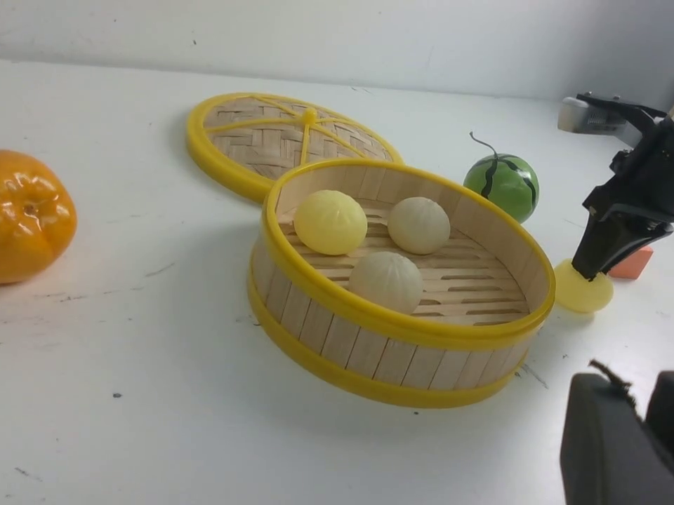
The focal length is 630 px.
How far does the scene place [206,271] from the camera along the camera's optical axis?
1.526ft

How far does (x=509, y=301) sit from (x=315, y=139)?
0.248 metres

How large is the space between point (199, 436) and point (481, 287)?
9.30 inches

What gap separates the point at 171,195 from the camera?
537mm

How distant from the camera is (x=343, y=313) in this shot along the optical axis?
37.7 centimetres

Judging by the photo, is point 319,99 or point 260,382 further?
point 319,99

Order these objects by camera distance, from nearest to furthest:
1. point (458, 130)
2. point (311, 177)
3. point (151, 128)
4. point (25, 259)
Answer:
point (25, 259)
point (311, 177)
point (151, 128)
point (458, 130)

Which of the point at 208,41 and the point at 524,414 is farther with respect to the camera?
the point at 208,41

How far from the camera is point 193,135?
58.8 cm

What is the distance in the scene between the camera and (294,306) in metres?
0.400

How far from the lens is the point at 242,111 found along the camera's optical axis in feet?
2.077

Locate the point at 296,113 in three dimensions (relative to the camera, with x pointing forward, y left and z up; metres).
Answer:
(0.645, 0.040, 0.139)

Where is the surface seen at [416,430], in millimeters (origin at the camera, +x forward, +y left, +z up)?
(389, -49, -110)

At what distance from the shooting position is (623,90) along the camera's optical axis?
116.9 cm

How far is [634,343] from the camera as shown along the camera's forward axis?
53.1 centimetres

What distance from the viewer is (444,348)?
37.7 centimetres

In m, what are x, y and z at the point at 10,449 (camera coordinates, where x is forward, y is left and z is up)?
(0.317, 0.156, -0.095)

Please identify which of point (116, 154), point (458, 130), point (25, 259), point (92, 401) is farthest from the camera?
point (458, 130)

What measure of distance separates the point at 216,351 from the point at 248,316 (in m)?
0.041

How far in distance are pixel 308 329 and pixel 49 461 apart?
0.154m

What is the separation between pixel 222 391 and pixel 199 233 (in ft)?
0.531

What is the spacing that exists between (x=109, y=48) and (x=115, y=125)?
5.85 inches

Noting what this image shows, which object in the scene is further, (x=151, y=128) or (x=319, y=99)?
(x=319, y=99)
